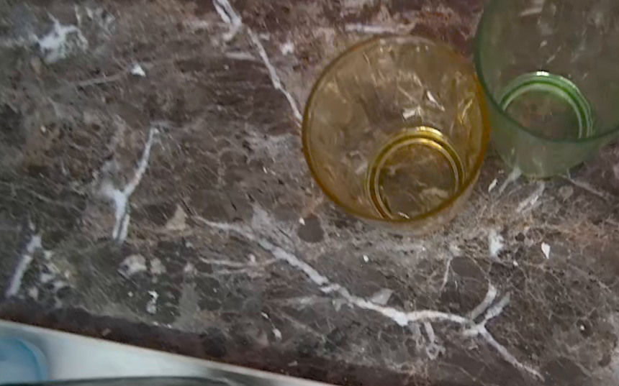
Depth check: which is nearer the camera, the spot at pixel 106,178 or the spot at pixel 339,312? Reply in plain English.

In this photo, of the spot at pixel 106,178 and the spot at pixel 339,312, the one closer to the camera is the spot at pixel 339,312.

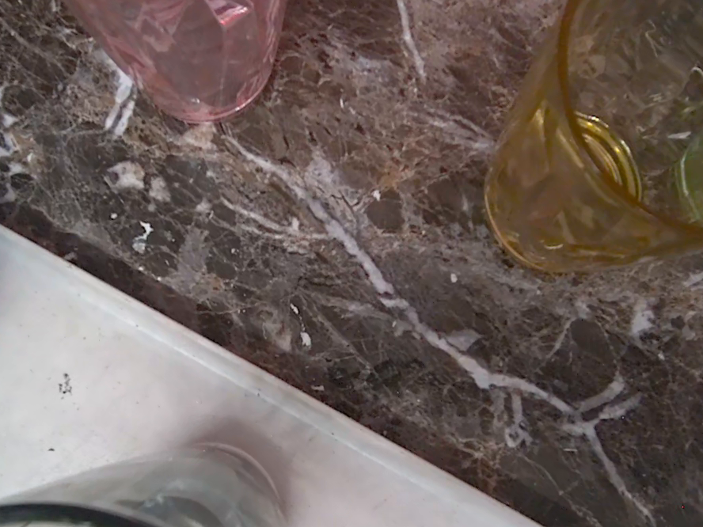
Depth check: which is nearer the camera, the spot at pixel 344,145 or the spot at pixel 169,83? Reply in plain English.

In this photo, of the spot at pixel 344,145 and the spot at pixel 169,83, the one closer to the camera is the spot at pixel 169,83.

